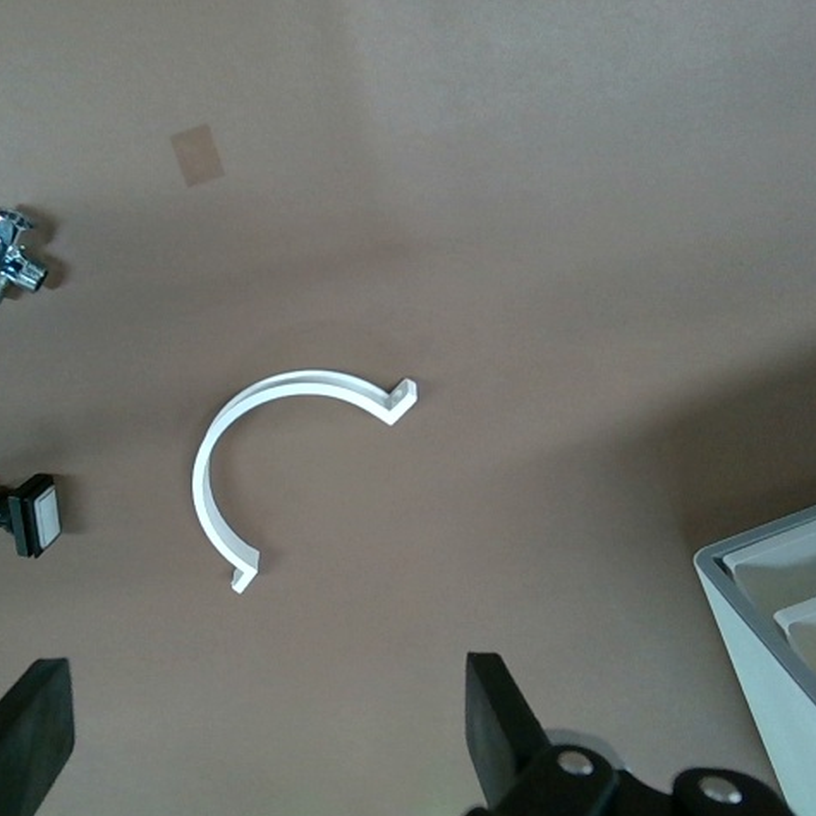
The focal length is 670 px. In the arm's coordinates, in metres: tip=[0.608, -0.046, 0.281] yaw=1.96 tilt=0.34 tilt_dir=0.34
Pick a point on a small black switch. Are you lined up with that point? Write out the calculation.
Small black switch: pixel (18, 512)
Where the gripper would land: (305, 325)
Gap right in the picture ≈ -0.194 m
Gap up in the picture ≈ -0.116 m
Picture right, in the arm's axes = (cos(yaw), sin(yaw)) = (cos(1.96), sin(1.96)) = (-0.379, 0.925)
Picture up, in the arm's axes = (-sin(yaw), cos(yaw)) = (-0.925, -0.379)
Move = gap right × picture right + gap up × picture up = -0.194 × (-0.379, 0.925) + (-0.116) × (-0.925, -0.379) = (0.181, -0.135) m
Target = tip + move = (0.608, -0.046) + (0.181, -0.135) = (0.789, -0.181) m
Length of the move = √(0.181² + (-0.135)²) = 0.226 m
Lined up (within 0.02 m)? 0.226 ≥ 0.02, so no
